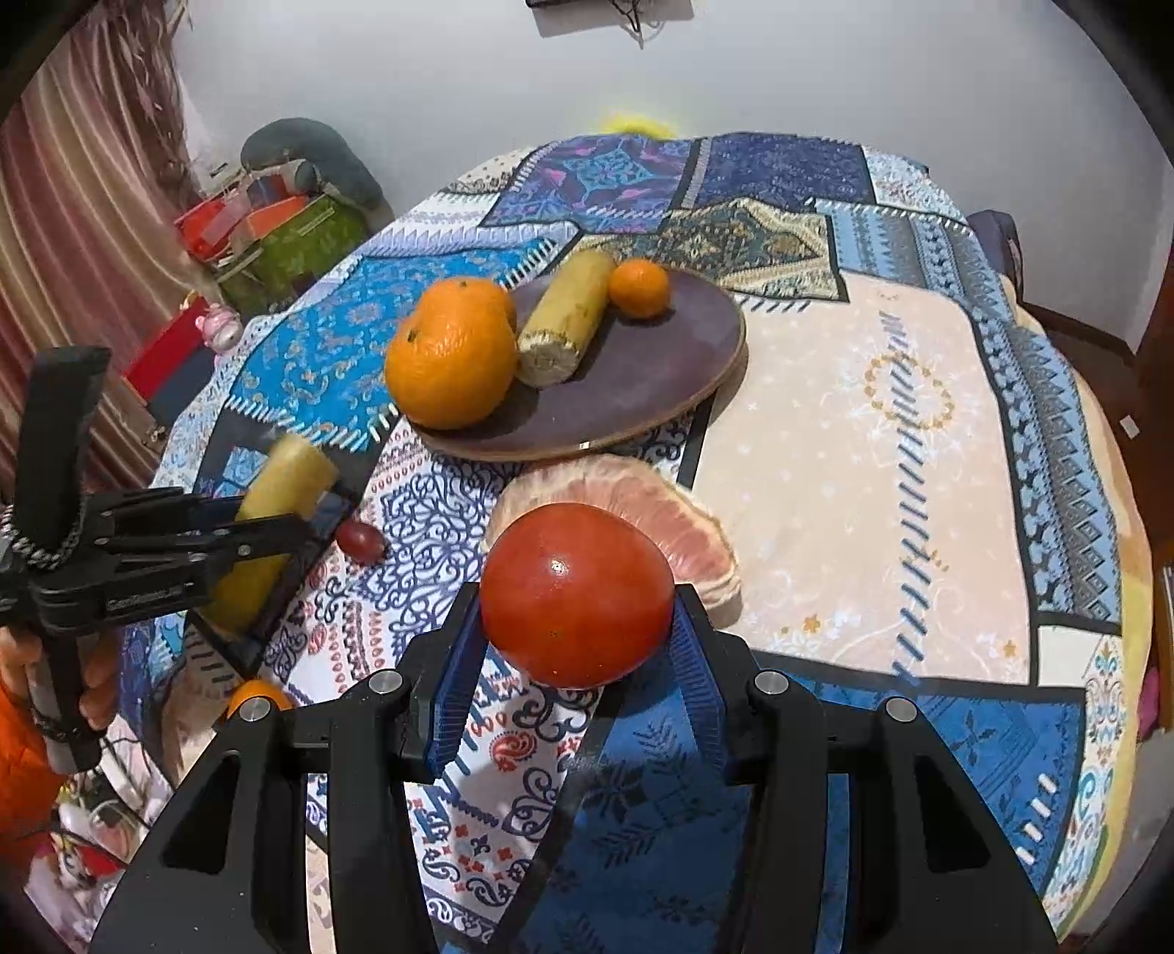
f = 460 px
Find the true width of the red tomato located at (577, 591). Use a full sentence.
The span of the red tomato located at (577, 591) from edge to edge is 4.5 cm.
Can you tell me which is farther away, the dark plate or the patchwork cloth located at (915, 485)? Use a full sentence.
Of the dark plate and the patchwork cloth located at (915, 485), the camera is farther from the dark plate.
Find the depth of the red tomato located at (577, 591). Use a full sentence.
In this image, the depth of the red tomato located at (577, 591) is roughly 9.4 cm.
Between the patchwork cloth located at (915, 485) and the red tomato located at (577, 591), what's the distance? Use a full sentence.
The real-world distance between the patchwork cloth located at (915, 485) and the red tomato located at (577, 591) is approximately 16.4 cm.
